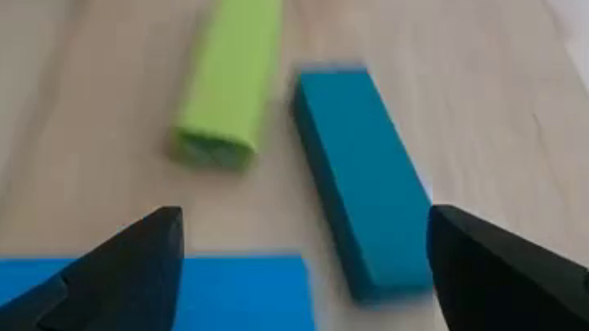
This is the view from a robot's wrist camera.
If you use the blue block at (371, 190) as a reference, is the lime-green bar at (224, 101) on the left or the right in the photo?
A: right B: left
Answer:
B
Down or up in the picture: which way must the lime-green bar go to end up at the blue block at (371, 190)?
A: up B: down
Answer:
B
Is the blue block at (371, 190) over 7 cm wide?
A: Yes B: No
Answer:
B
